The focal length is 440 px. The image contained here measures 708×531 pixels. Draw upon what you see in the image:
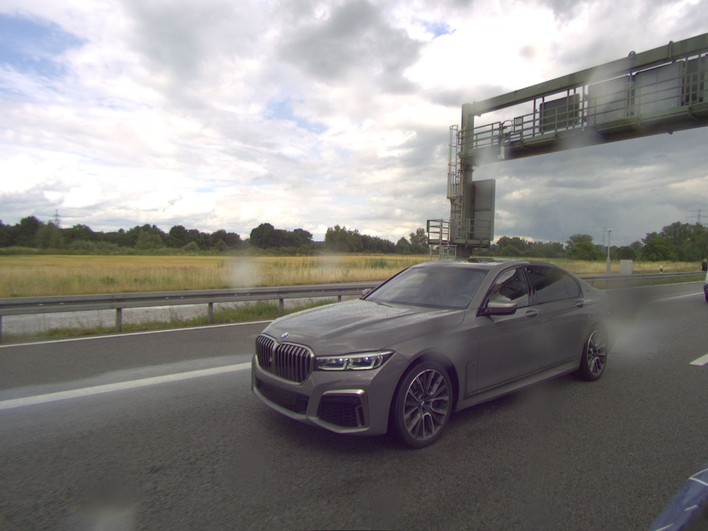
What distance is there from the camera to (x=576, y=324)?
5.14 metres

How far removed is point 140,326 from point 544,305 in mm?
8556

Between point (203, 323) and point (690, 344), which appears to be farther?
point (203, 323)

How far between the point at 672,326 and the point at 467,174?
46.3 feet

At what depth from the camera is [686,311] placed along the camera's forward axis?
526 inches

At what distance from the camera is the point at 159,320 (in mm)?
10958

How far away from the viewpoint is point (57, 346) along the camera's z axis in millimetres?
7223

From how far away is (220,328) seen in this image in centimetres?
919

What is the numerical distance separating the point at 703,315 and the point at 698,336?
4273 millimetres

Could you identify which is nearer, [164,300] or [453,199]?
[164,300]

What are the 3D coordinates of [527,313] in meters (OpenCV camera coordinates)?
(1.77, 0.46, 4.50)

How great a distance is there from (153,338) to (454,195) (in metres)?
17.1

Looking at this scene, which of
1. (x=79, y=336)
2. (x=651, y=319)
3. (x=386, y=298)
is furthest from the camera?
(x=651, y=319)

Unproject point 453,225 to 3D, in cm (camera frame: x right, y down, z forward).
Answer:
(494, -190, 2170)

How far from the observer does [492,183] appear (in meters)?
22.2

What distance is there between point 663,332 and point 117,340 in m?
10.6

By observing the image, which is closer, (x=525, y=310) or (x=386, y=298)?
(x=525, y=310)

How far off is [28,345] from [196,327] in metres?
2.86

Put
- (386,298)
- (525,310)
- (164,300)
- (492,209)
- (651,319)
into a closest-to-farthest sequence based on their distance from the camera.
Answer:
1. (525,310)
2. (386,298)
3. (164,300)
4. (651,319)
5. (492,209)

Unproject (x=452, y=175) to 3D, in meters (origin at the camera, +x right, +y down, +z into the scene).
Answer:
(4.94, -4.40, 22.09)

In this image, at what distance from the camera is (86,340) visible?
7719 millimetres

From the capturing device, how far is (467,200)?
2262 centimetres

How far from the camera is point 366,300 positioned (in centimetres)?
484
